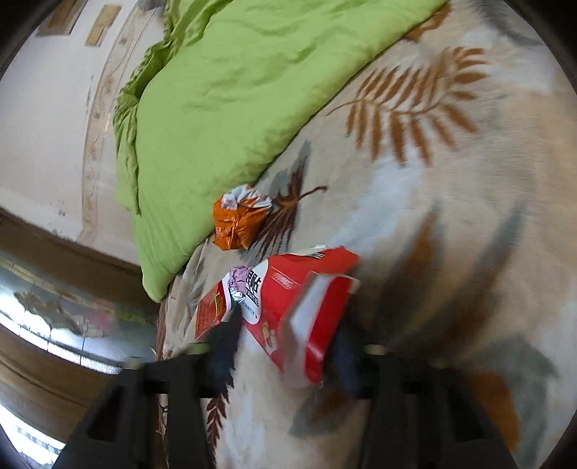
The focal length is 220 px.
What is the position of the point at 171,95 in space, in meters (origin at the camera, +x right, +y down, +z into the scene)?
(-0.225, -0.306, 0.318)

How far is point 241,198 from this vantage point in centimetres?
22.7

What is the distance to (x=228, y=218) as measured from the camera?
0.778 ft

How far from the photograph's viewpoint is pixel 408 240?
101 millimetres

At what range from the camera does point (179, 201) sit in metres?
0.368

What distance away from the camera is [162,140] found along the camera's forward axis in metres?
0.345

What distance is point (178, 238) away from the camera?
41.0 cm

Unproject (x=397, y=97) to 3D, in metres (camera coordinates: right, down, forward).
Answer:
(0.090, -0.120, 0.128)

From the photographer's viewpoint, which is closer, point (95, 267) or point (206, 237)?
point (206, 237)

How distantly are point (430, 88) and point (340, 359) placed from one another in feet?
0.579

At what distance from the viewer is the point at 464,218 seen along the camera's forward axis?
0.250 ft

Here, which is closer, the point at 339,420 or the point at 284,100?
the point at 339,420

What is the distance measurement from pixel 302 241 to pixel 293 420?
13.5 cm

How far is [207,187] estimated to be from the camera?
0.325m

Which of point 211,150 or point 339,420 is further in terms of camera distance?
point 211,150

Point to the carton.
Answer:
[299, 307]

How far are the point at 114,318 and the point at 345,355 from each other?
1.113 m

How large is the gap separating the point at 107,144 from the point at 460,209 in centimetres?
98.2
